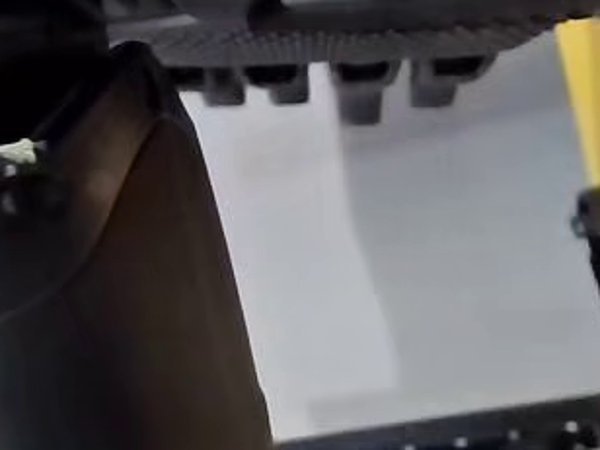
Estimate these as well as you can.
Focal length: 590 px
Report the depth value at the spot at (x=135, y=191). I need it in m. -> 0.062 metres
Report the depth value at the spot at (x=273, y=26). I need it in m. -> 0.074 metres
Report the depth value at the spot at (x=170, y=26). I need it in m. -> 0.076 metres
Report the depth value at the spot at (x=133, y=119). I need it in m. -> 0.064 metres
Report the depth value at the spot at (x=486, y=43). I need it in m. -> 0.085 metres
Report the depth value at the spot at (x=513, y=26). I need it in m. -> 0.078 metres
